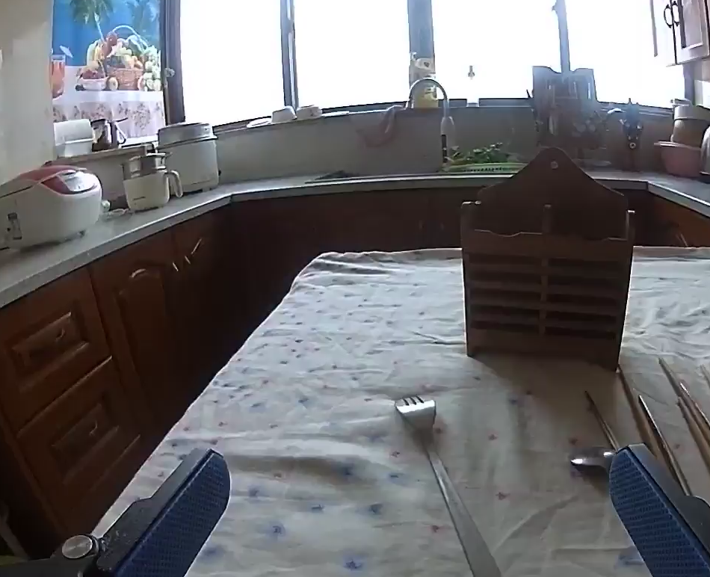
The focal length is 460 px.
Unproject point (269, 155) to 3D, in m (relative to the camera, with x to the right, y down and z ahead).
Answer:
(-0.412, -0.622, 2.093)

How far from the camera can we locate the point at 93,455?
916 mm

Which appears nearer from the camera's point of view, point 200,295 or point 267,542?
point 267,542

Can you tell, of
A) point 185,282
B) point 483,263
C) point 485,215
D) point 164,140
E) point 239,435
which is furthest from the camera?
point 164,140

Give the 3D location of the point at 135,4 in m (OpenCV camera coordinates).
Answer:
(-1.159, -1.437, 1.823)

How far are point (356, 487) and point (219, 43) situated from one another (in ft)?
8.186

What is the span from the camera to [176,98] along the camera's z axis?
2.249 meters

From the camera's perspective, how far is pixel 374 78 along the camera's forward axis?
2.063m

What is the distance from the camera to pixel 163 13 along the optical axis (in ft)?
6.780

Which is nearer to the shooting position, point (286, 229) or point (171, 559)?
point (171, 559)

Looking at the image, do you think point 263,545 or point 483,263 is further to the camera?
point 483,263

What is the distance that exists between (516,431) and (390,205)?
1235 millimetres

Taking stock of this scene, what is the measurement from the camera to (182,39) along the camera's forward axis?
2186 millimetres

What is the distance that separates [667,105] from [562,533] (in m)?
2.238

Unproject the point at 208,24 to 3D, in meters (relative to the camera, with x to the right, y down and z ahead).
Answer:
(-0.840, -1.433, 2.134)

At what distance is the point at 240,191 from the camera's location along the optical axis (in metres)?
1.602

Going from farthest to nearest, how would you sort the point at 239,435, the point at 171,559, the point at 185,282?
the point at 185,282 → the point at 239,435 → the point at 171,559

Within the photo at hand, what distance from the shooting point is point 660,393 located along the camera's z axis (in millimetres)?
304

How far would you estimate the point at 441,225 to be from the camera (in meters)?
1.458

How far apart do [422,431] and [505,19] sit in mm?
2128

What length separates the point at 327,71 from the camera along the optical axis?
2108 millimetres

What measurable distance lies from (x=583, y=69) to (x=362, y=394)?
71.64 inches

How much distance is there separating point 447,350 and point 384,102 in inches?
74.89
